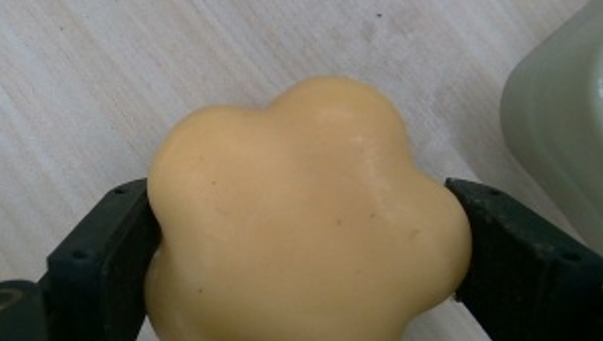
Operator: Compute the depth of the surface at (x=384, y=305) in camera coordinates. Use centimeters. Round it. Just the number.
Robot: 7
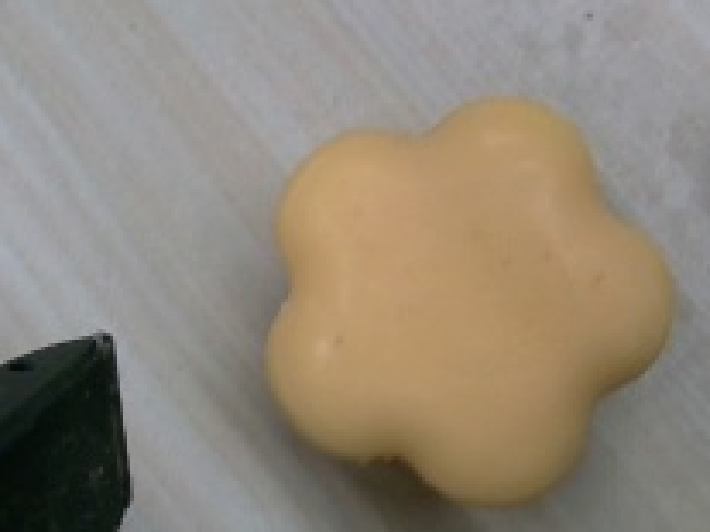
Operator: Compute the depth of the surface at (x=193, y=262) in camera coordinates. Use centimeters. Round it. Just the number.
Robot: 15
